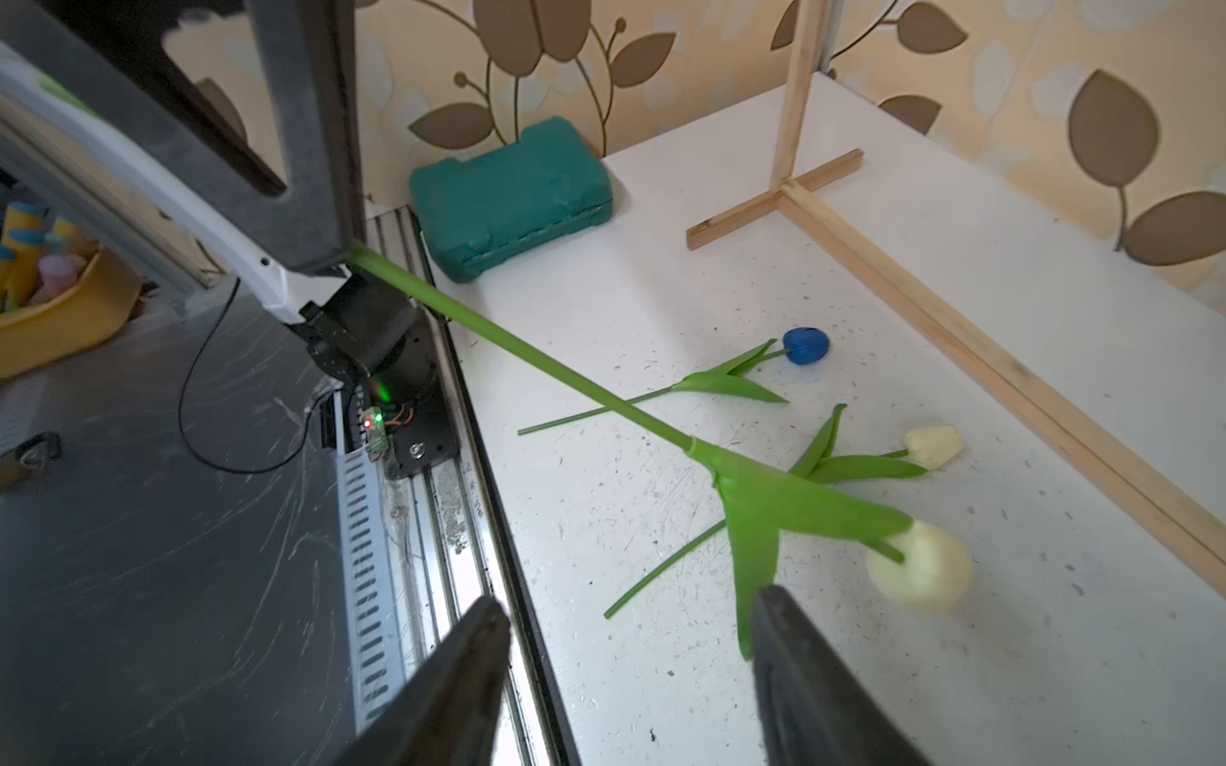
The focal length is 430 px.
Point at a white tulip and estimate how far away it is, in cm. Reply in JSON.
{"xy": [934, 445], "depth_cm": 34.9}
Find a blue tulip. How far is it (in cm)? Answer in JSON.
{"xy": [806, 344], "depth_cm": 41.8}
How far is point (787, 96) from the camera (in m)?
0.46
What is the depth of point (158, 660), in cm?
36.2
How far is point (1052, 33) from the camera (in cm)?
46.3
